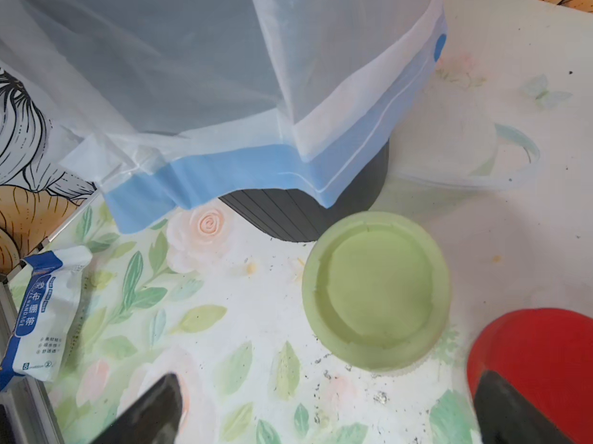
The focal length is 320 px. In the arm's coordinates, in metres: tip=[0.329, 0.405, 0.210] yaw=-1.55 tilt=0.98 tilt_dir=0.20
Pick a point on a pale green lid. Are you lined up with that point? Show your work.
Pale green lid: at (376, 284)
Where the gripper would land if lowered vertically: (390, 388)
Gap right in the picture: about 0.008 m (measured parallel to the ground, though from here the point appears left of the landing spot)
Gap up in the picture: about 0.045 m
Picture right, in the arm's axes = (cos(yaw), sin(yaw)) = (cos(-1.55), sin(-1.55)) = (0.021, -1.000)
Picture up, in the arm's axes = (-sin(yaw), cos(yaw)) = (1.000, 0.021)
Move = gap right * picture right + gap up * picture up = 0.008 * (0.021, -1.000) + 0.045 * (1.000, 0.021) = (0.045, -0.007) m
New position = tip + move = (0.329, 0.405) + (0.045, -0.007) = (0.374, 0.398) m
Distance to move = sqrt(0.045^2 + (-0.007)^2) = 0.046 m
Lined up (within 0.02 m)? 0.046 >= 0.02, so no
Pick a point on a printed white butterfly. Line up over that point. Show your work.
Printed white butterfly: at (547, 98)
Where the gripper would land if lowered vertically: (390, 388)
Gap right in the picture: about 0.187 m
Gap up in the picture: about 0.254 m
Picture right, in the arm's axes = (cos(yaw), sin(yaw)) = (cos(-1.55), sin(-1.55)) = (0.021, -1.000)
Picture up, in the arm's axes = (-sin(yaw), cos(yaw)) = (1.000, 0.021)
Move = gap right * picture right + gap up * picture up = 0.187 * (0.021, -1.000) + 0.254 * (1.000, 0.021) = (0.258, -0.182) m
New position = tip + move = (0.329, 0.405) + (0.258, -0.182) = (0.587, 0.223) m
Distance to move = sqrt(0.258^2 + (-0.182)^2) = 0.316 m
Lined up before moving (within 0.02 m)? 0.316 >= 0.02, so no
